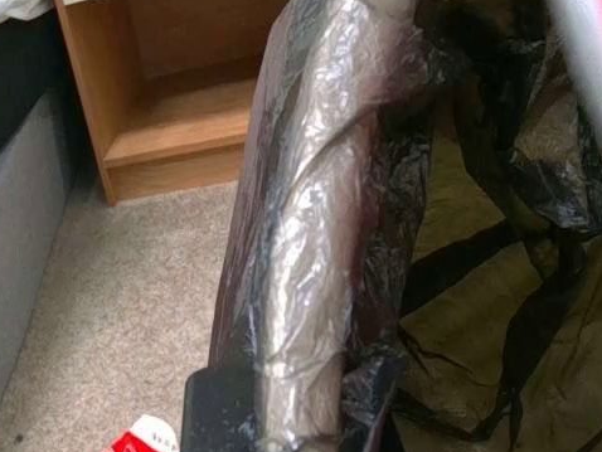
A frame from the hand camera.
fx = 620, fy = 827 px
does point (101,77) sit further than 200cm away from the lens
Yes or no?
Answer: No.
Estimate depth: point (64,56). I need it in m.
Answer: 1.090m.
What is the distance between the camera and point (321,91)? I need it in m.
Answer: 0.128m.
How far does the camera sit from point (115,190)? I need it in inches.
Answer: 41.9in.
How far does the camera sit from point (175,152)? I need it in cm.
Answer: 104.2cm.
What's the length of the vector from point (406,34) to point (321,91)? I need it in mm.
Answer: 21mm.
